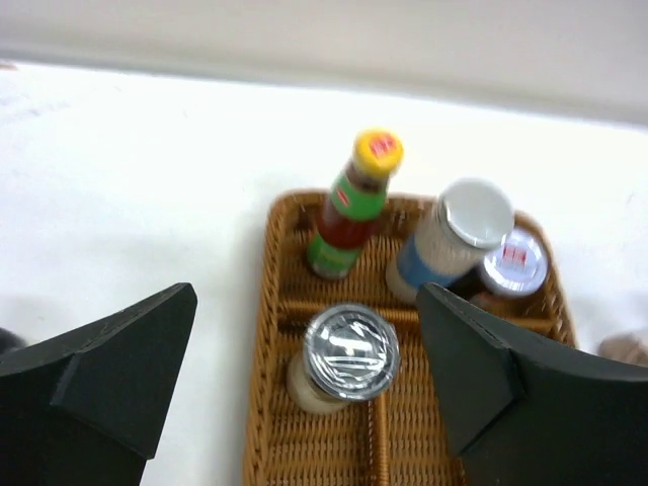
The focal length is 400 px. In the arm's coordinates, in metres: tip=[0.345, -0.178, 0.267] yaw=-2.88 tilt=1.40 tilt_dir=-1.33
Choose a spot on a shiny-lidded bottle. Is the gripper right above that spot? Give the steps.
Shiny-lidded bottle: at (345, 365)
Spot straight below the gripper: (270, 386)
Gap right in the image ≈ 0.042 m
Gap up in the image ≈ 0.000 m
Image right, in the arm's axes = (cos(yaw), sin(yaw)) = (cos(-2.88), sin(-2.88)) = (-0.966, -0.259)
Image up, in the arm's axes = (-sin(yaw), cos(yaw)) = (0.259, -0.966)
Move = gap right × image right + gap up × image up = 0.042 × (-0.966, -0.259) + 0.000 × (0.259, -0.966) = (-0.041, -0.011) m
Goal = tip + move = (0.345, -0.178) + (-0.041, -0.011) = (0.304, -0.189) m
Length of the move = √((-0.041)² + (-0.011)²) = 0.042 m
Lined up (within 0.02 m)? 0.042 ≥ 0.02, so no
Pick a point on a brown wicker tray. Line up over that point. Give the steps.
Brown wicker tray: at (298, 458)
Spot straight below the gripper: (270, 386)
Gap right in the image ≈ 0.030 m
Gap up in the image ≈ -0.049 m
Image right, in the arm's axes = (cos(yaw), sin(yaw)) = (cos(-2.88), sin(-2.88)) = (-0.966, -0.259)
Image up, in the arm's axes = (-sin(yaw), cos(yaw)) = (0.259, -0.966)
Move = gap right × image right + gap up × image up = 0.030 × (-0.966, -0.259) + (-0.049) × (0.259, -0.966) = (-0.042, 0.040) m
Goal = tip + move = (0.345, -0.178) + (-0.042, 0.040) = (0.303, -0.138) m
Length of the move = √((-0.042)² + 0.040²) = 0.058 m
Lined up to begin with (within 0.02 m)? 0.058 ≥ 0.02, so no
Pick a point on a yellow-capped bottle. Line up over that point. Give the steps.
Yellow-capped bottle: at (347, 218)
Spot straight below the gripper: (270, 386)
Gap right in the image ≈ 0.048 m
Gap up in the image ≈ 0.112 m
Image right, in the arm's axes = (cos(yaw), sin(yaw)) = (cos(-2.88), sin(-2.88)) = (-0.966, -0.259)
Image up, in the arm's axes = (-sin(yaw), cos(yaw)) = (0.259, -0.966)
Move = gap right × image right + gap up × image up = 0.048 × (-0.966, -0.259) + 0.112 × (0.259, -0.966) = (-0.017, -0.121) m
Goal = tip + move = (0.345, -0.178) + (-0.017, -0.121) = (0.328, -0.299) m
Length of the move = √((-0.017)² + (-0.121)²) = 0.122 m
Lined up to begin with (within 0.02 m)? 0.122 ≥ 0.02, so no
